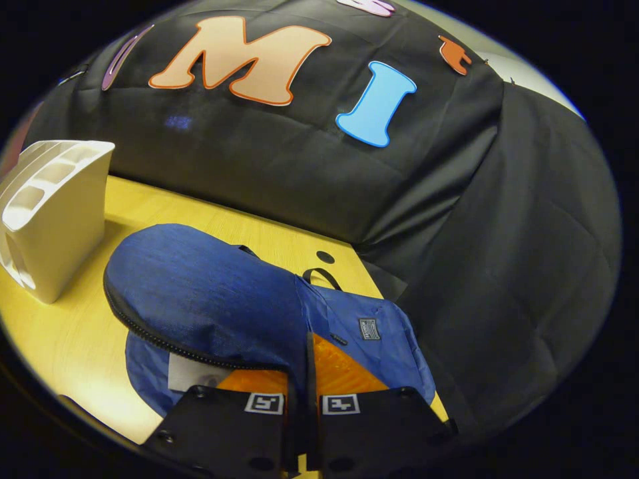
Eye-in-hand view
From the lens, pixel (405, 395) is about 2.4in away.
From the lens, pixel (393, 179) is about 23.5in away.
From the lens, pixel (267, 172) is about 20.3in away.
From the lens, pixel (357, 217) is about 25.8in away.
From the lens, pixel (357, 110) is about 17.7in away.
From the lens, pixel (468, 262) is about 26.1in away.
